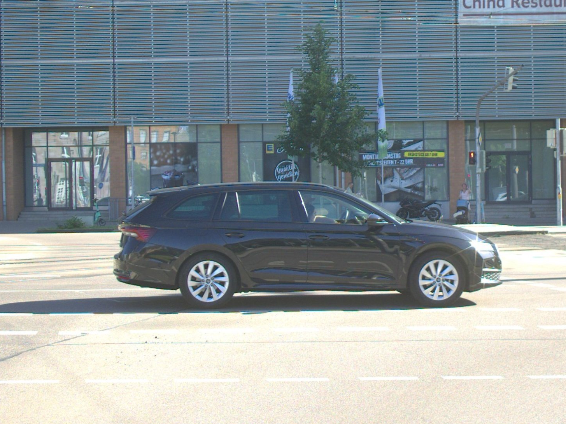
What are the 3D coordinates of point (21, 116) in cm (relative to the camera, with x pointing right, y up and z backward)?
(-1239, 449, -6311)

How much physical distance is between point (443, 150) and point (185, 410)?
54.6 meters

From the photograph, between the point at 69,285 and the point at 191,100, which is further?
the point at 191,100

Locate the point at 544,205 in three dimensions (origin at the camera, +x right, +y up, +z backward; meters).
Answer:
(12.44, 0.29, -63.50)

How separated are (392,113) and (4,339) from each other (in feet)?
160

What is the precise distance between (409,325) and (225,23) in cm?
4993

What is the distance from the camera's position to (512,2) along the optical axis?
203 ft

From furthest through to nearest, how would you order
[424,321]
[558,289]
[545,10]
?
[545,10]
[558,289]
[424,321]

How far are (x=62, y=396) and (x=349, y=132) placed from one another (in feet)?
147

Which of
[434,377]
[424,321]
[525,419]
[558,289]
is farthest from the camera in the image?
[558,289]

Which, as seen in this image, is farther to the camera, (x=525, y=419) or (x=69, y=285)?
(x=69, y=285)

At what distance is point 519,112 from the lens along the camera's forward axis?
203 ft

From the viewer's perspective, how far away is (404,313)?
1512 cm

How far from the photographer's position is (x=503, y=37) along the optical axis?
203 ft

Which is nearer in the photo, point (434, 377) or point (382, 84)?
point (434, 377)

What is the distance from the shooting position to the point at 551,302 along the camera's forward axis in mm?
16291

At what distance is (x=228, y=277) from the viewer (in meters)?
15.3

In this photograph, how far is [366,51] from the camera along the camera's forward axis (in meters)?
62.4

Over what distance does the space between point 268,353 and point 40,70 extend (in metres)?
52.9

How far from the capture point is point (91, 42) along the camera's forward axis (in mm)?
62880

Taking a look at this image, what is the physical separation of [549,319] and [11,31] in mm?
51796

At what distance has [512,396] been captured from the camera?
31.7ft

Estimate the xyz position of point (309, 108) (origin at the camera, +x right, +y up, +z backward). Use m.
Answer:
(1.06, 4.17, -53.89)
